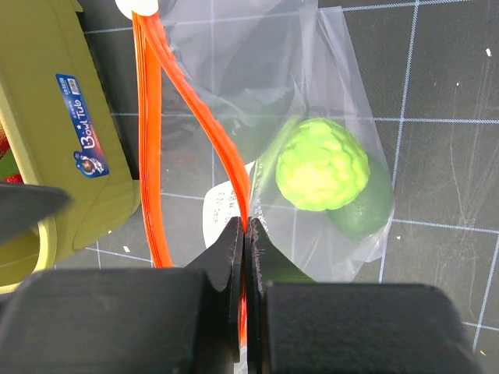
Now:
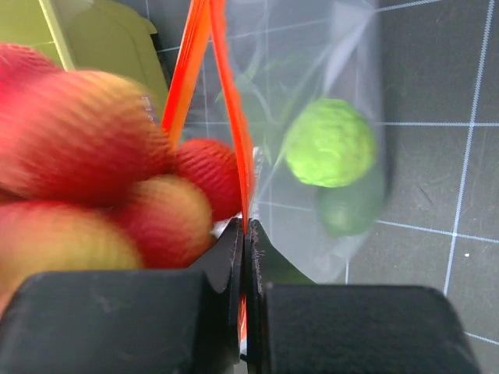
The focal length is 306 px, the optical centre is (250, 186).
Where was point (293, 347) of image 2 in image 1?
on the gripper
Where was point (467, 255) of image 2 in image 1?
[399, 238]
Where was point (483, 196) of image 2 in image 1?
[411, 184]
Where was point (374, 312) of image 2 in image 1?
on the gripper
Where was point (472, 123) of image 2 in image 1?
[402, 118]
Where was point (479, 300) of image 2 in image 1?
[408, 278]
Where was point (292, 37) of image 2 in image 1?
[239, 30]
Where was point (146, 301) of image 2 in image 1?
on the gripper
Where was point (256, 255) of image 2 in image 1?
on the gripper
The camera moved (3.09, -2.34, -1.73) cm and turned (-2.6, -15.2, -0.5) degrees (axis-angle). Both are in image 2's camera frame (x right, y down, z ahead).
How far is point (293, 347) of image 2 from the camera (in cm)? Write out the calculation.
Same point in image 1: it moves with the camera, so can't triangulate
Estimated depth ≈ 3.0 cm
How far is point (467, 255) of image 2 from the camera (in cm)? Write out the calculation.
Same point in image 1: (399, 238)
Lens distortion: small
With the camera's turn undone = (399, 238) rotated by (2.6, 15.2, 0.5) degrees = (515, 234)
Shift in x = 515 − 467 = 48 px
Pixels from centre = 515 − 250 = 265 px
Depth = (focal length × move right − pixels from centre × move ahead) ÷ shift = (306 × 3.09 − 265 × (-1.73)) ÷ 48 = (945.54 − (-458.45)) ÷ 48 = 1403.99 ÷ 48 = 29.2 cm
